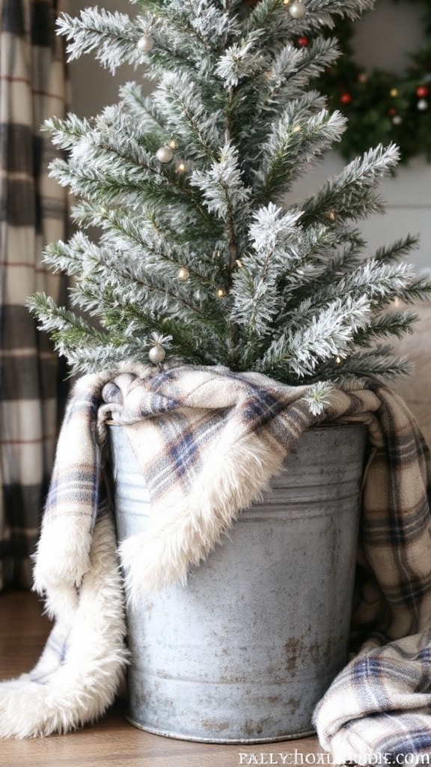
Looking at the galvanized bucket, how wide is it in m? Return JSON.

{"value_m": 0.28}

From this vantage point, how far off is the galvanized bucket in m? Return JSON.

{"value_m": 1.31}

